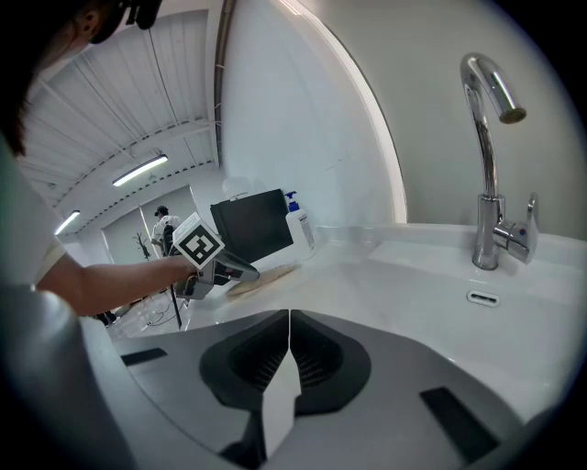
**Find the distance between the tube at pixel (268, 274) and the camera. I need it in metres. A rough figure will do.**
0.36 metres

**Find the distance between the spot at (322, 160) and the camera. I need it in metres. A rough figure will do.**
0.42 metres

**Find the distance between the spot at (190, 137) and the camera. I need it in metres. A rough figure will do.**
1.86 metres

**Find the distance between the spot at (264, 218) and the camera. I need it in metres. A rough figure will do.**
0.73 metres

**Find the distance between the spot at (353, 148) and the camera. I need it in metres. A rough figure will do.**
0.31 metres

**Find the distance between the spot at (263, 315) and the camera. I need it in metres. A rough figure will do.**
0.09 metres

